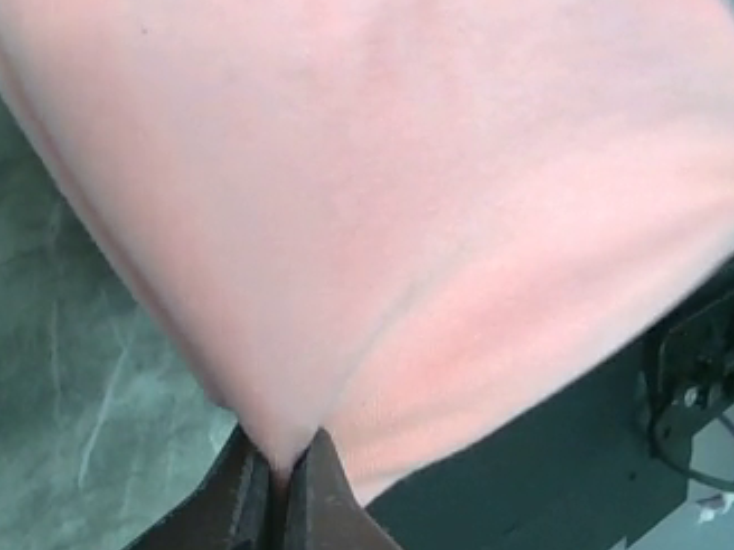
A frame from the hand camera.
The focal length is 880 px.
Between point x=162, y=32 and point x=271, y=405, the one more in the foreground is point x=271, y=405.
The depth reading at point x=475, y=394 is 190 mm.
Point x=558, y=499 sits 384 mm from the camera.
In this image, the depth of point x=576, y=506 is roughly 397 mm.
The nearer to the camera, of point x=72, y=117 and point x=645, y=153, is point x=72, y=117.
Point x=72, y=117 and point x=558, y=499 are 288 mm apart.
